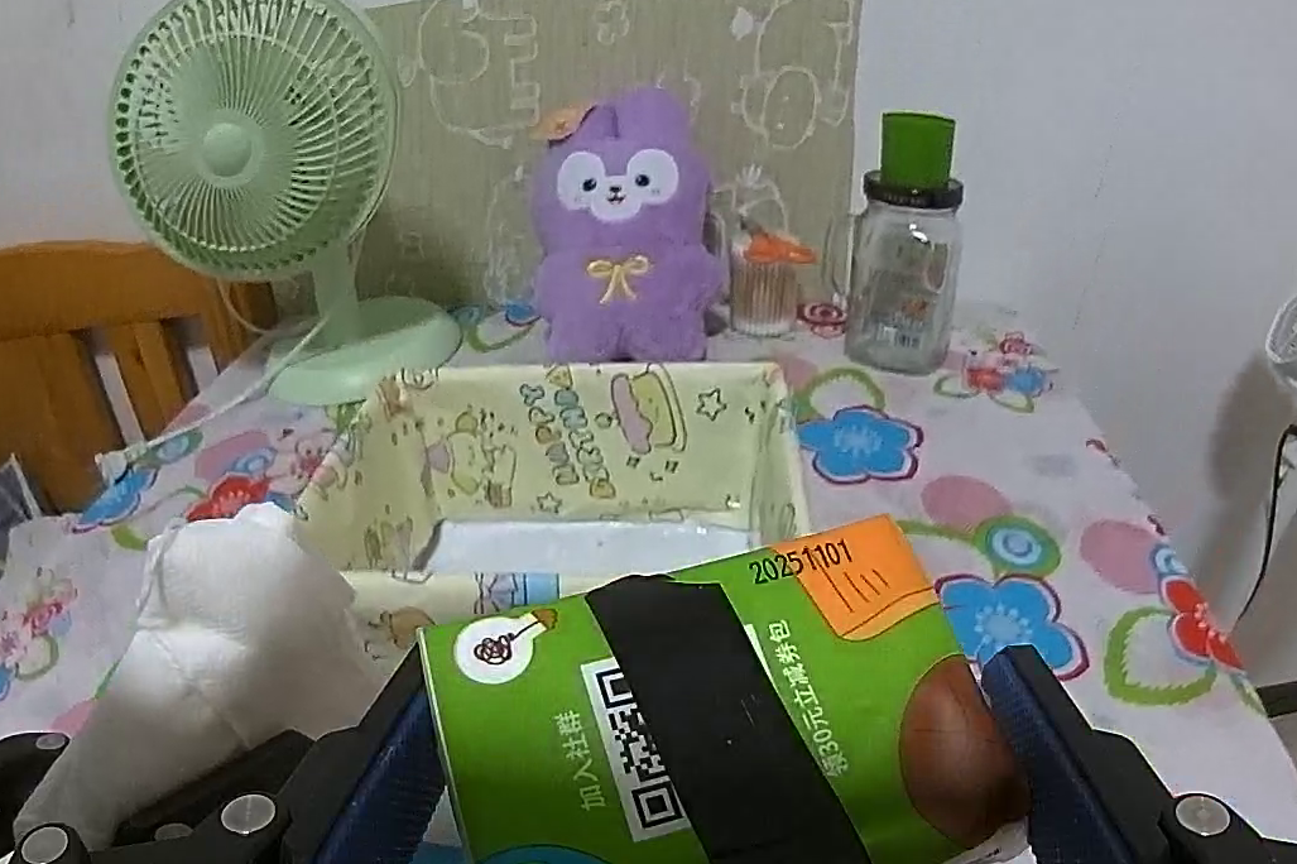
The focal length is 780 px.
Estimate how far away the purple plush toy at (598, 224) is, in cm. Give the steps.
Physical size ~ 12.7 cm
Opposite edges: (534, 226), (702, 223)
Size in the image = sqrt((702 - 534)**2 + (226 - 223)**2) = 168 px
Depth = focal length * physical size / size in the image = 780 * 12.7 / 168 = 59.0 cm
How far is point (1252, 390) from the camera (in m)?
0.723
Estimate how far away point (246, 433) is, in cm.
49.9
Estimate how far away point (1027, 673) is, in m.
0.096
